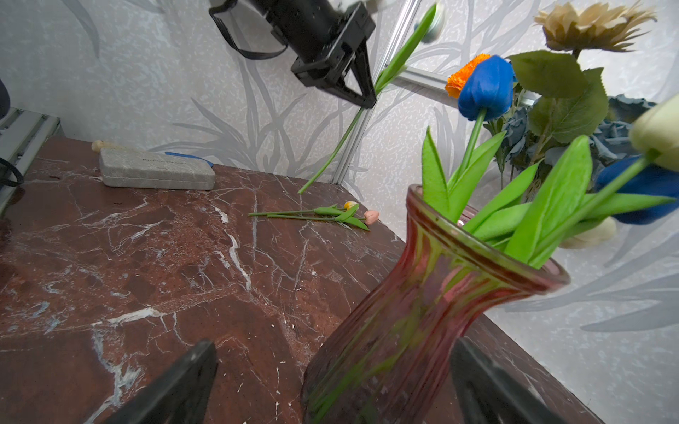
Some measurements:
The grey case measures 6.5 cm across.
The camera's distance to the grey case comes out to 40.1 cm.
